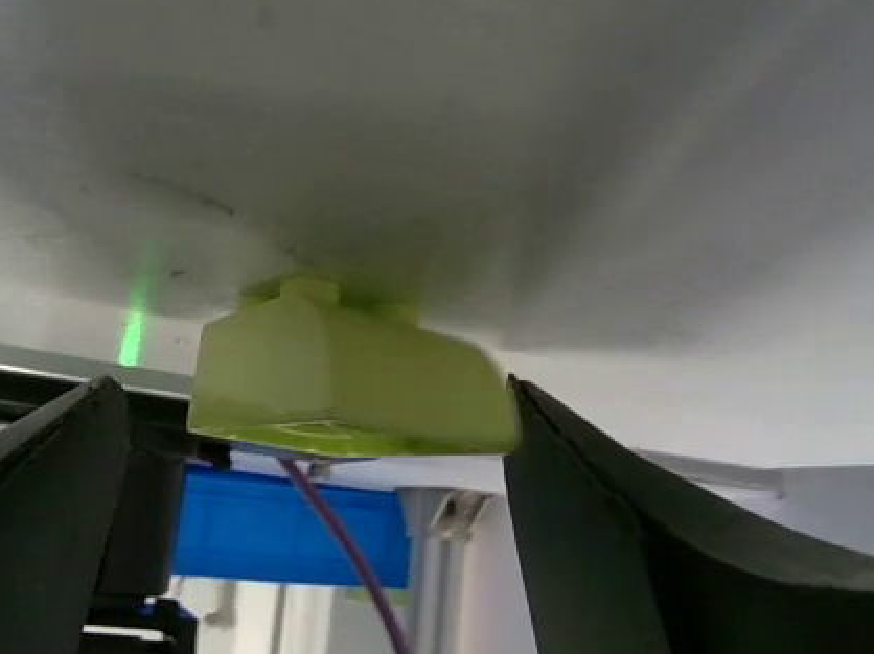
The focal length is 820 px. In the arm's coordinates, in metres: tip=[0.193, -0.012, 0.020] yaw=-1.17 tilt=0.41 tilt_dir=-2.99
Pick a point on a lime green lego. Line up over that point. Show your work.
Lime green lego: pixel (312, 372)
Where the gripper would land: (321, 323)
Error right in the picture ≈ 0.002 m
Error up in the picture ≈ 0.041 m (as if seen from straight overhead; perspective puts the point's pixel below the landing spot)
Picture right, in the arm's axes = (cos(yaw), sin(yaw)) = (cos(-1.17), sin(-1.17)) = (0.390, -0.921)
Picture up, in the arm's axes = (-sin(yaw), cos(yaw)) = (0.921, 0.390)
Move = error right × picture right + error up × picture up = 0.002 × (0.390, -0.921) + 0.041 × (0.921, 0.390) = (0.039, 0.014) m
Target = tip + move = (0.193, -0.012) + (0.039, 0.014) = (0.232, 0.002) m
Distance to move = √(0.039² + 0.014²) = 0.041 m
Already lined up (within 0.02 m)? 0.041 ≥ 0.02, so no
